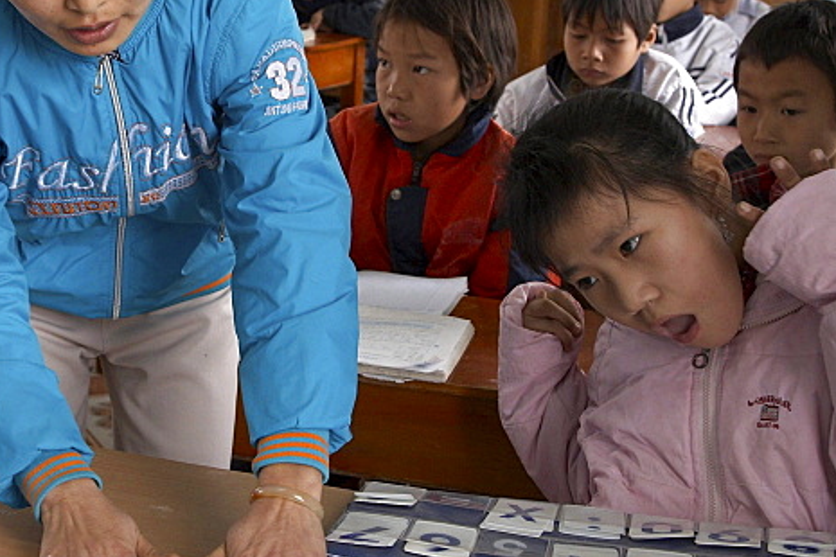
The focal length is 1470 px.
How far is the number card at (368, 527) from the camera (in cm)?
115.5
